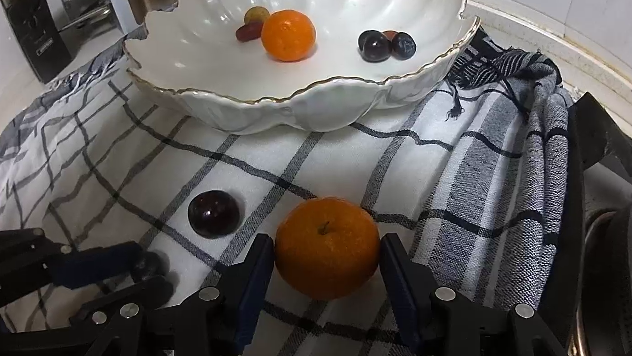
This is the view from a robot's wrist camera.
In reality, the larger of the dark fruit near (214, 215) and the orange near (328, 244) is the orange.
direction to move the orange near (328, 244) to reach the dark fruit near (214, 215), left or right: left
